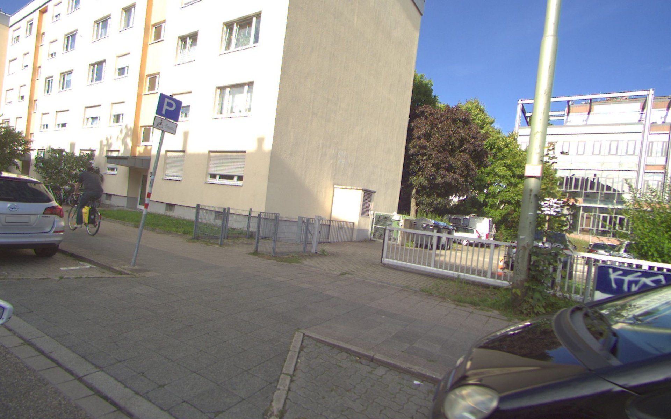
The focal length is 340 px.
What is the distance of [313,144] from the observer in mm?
15241

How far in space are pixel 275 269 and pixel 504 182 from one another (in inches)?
1203

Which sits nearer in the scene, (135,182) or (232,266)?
(232,266)

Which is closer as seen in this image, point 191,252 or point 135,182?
point 191,252

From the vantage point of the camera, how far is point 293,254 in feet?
32.9

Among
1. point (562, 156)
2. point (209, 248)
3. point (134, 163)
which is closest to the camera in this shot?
point (562, 156)

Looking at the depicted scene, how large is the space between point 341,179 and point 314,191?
2232mm

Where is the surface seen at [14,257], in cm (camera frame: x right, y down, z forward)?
(-581, 68, 622)

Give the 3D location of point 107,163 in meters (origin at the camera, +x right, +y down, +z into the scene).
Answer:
(-13.97, -3.27, 21.01)

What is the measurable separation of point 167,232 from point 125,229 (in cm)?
153

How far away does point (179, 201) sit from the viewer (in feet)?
53.9

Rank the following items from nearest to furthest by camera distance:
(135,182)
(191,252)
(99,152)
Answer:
1. (191,252)
2. (135,182)
3. (99,152)

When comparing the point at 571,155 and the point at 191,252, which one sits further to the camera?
the point at 191,252

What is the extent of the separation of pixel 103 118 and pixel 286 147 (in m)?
14.8

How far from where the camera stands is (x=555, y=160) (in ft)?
19.2

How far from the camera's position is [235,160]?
1457 cm

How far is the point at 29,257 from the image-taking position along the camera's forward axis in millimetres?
6080

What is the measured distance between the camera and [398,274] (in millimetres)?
8903

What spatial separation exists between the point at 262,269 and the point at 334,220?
9389 mm

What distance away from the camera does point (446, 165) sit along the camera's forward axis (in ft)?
72.6

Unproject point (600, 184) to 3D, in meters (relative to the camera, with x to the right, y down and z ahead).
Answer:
(27.90, -3.54, 36.53)

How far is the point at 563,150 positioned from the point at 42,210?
876 cm

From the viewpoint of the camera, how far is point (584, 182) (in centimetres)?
3749
